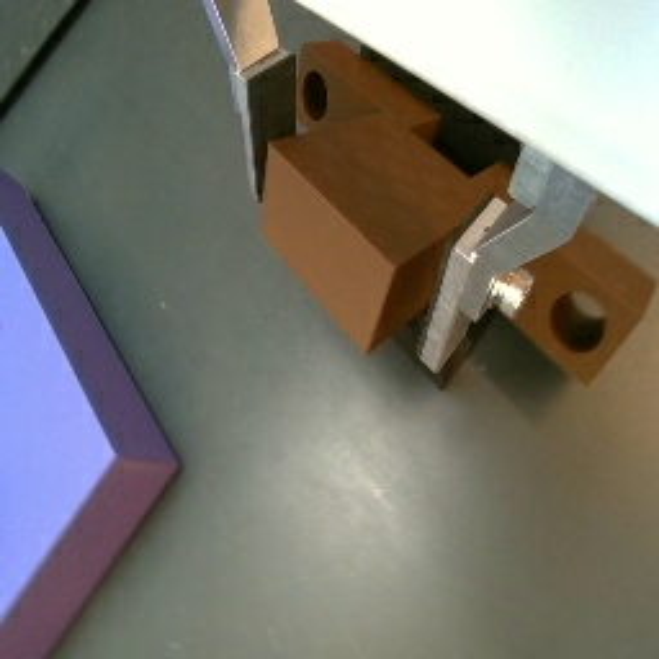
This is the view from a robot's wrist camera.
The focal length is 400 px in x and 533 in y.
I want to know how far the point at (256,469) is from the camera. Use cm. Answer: 21.7 cm.
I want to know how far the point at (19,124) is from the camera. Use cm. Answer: 34.4 cm.
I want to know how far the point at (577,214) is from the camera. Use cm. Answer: 9.0 cm.
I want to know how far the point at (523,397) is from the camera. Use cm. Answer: 18.9 cm.
